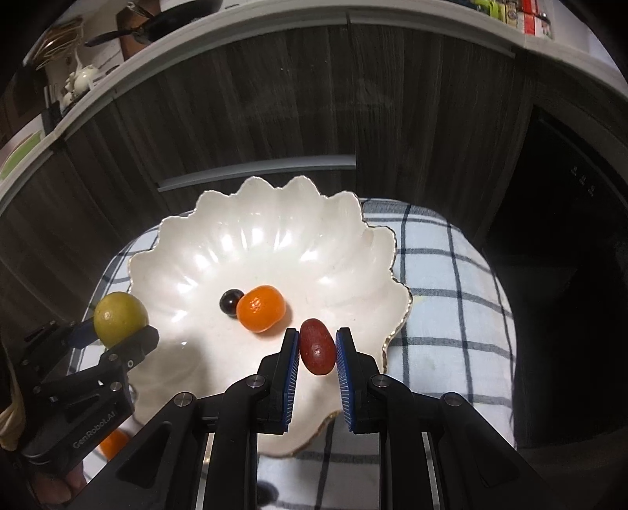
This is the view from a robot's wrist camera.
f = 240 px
distance camera the spot at column 466, row 157
In mm, please. Tell me briefly. It's 446 mm away.
Does the camera see the spot at column 273, row 438 at a greater distance than the spot at column 502, row 337? (Y/N) N.
Judge whether the spot at column 273, row 452 lies more than 200 mm away from the camera. (Y/N) N.
What's the depth to the spot at column 134, row 224 (mm)? Tell me briefly. Looks like 721 mm.
Pick the farther one: the spot at column 477, row 95 or the spot at column 200, row 293. Tell me briefly. That would be the spot at column 477, row 95.
